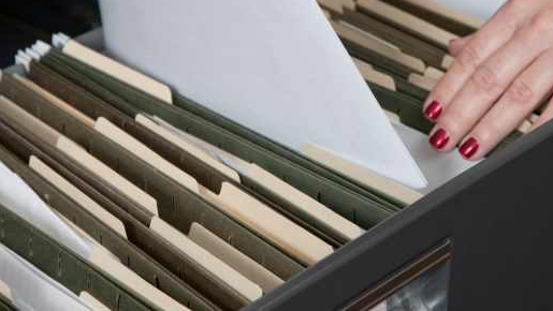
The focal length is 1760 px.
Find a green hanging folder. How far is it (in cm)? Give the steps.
Pixel: (234, 143)
Endpoints: (44, 56), (392, 213)
Apparent size = √((392 − 44)² + (213 − 56)²) = 382 px
Actual size ≈ 26.5 cm
Distance from the camera = focal length × actual size ÷ apparent size = 1760 × 26.5 ÷ 382 = 122.1 cm
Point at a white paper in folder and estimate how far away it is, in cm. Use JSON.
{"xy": [232, 18], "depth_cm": 119.2}
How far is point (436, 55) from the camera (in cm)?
136.4
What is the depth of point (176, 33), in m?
1.26
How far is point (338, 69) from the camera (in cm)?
112.6
